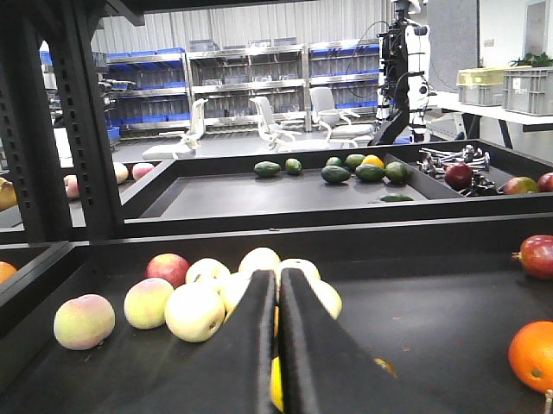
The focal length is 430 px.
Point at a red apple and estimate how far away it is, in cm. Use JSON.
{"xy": [460, 174], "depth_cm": 122.3}
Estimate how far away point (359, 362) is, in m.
0.073
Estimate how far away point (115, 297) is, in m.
0.782
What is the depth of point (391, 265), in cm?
82.0
